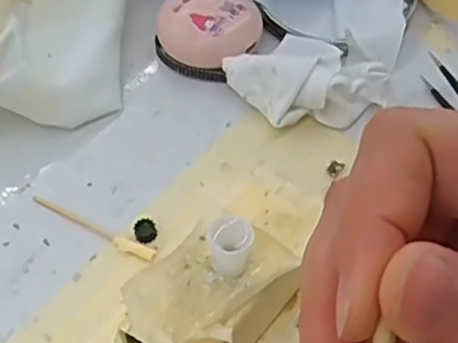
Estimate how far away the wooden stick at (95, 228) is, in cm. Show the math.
Edge pixels: (34, 200), (155, 257)
Actual size ~ 5.3 cm
Apparent size = sqrt((155 - 34)**2 + (257 - 200)**2) = 134 px
Focal length ~ 660 px
Depth = focal length * actual size / apparent size = 660 * 5.3 / 134 = 26.1 cm
